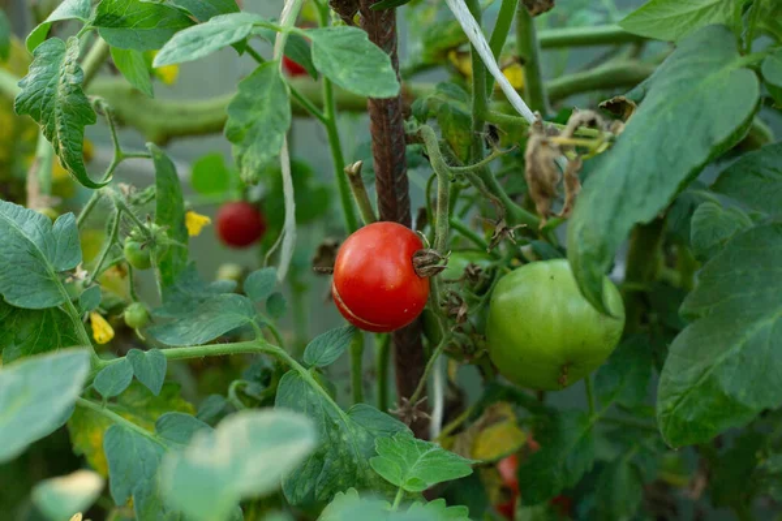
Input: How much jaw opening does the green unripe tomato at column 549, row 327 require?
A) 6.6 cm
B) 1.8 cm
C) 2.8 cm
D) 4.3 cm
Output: A)
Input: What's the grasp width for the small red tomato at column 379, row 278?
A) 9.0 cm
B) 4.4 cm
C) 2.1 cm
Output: B)
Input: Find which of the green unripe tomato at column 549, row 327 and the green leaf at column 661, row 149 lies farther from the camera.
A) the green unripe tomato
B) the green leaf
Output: A)
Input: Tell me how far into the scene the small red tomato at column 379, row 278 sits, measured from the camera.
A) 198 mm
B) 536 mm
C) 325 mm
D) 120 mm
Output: B)
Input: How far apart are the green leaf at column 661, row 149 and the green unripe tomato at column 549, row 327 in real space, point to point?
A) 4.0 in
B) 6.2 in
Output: B)
